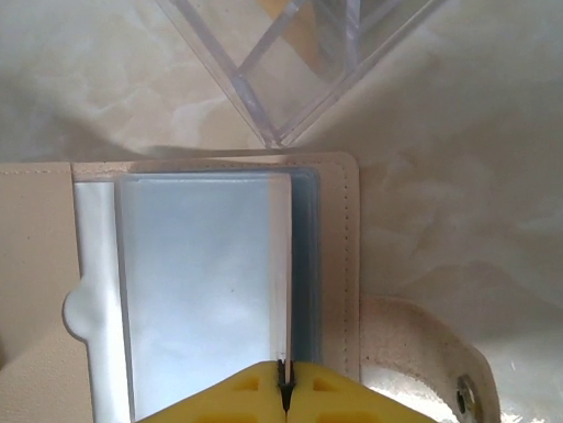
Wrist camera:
Which one is more in the foreground, the spot at pixel <371, 375> or the spot at pixel <57, 25>? The spot at pixel <371, 375>
Tell me which of the spot at pixel <26, 138> and the spot at pixel <524, 30> sits nearer to the lens. The spot at pixel <524, 30>
Relative to the spot at pixel <519, 401>, how far back does the spot at pixel <90, 58> sit? Measure in centimetres. Roughly is fine. ~5 centimetres
